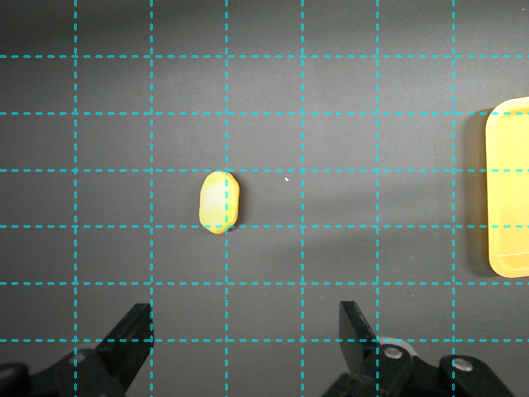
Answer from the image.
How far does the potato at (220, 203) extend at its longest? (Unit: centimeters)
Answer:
9.5cm
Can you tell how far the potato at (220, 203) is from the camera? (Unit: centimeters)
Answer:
45.9cm
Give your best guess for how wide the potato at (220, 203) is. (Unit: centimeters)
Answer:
5.8cm
